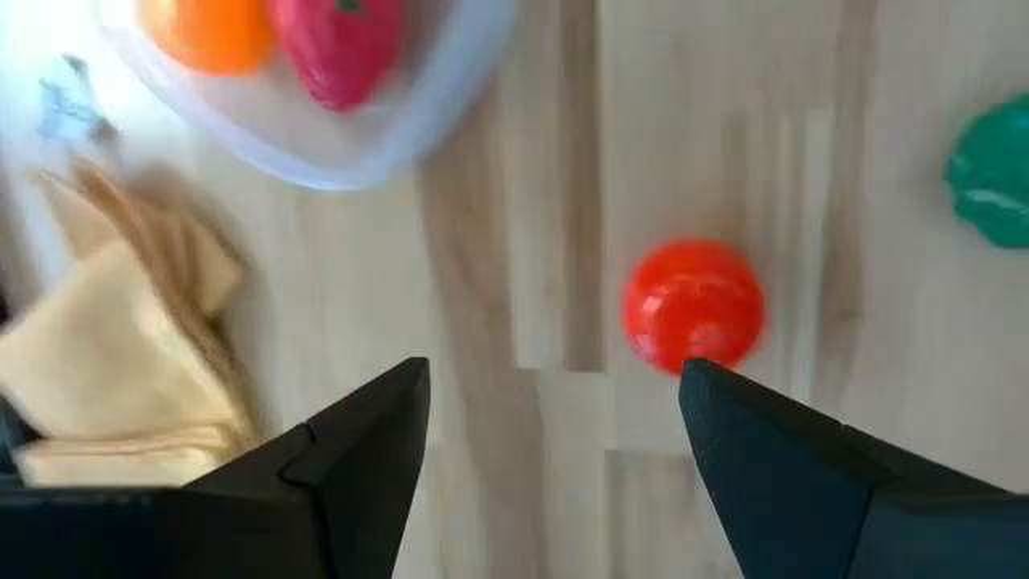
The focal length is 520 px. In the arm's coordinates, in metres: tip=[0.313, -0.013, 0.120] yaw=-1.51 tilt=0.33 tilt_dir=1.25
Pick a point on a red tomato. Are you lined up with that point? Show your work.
Red tomato: pixel (692, 306)
Where the gripper would land: (626, 281)
Error right in the picture ≈ 0.026 m
Error up in the picture ≈ -0.005 m
Picture right, in the arm's axes = (cos(yaw), sin(yaw)) = (cos(-1.51), sin(-1.51)) = (0.061, -0.998)
Picture up, in the arm's axes = (-sin(yaw), cos(yaw)) = (0.998, 0.061)
Move = error right × picture right + error up × picture up = 0.026 × (0.061, -0.998) + (-0.005) × (0.998, 0.061) = (-0.003, -0.026) m
New position = tip + move = (0.313, -0.013) + (-0.003, -0.026) = (0.310, -0.039) m
Length of the move = √((-0.003)² + (-0.026)²) = 0.026 m
Lined up (within 0.02 m)? 0.026 ≥ 0.02, so no
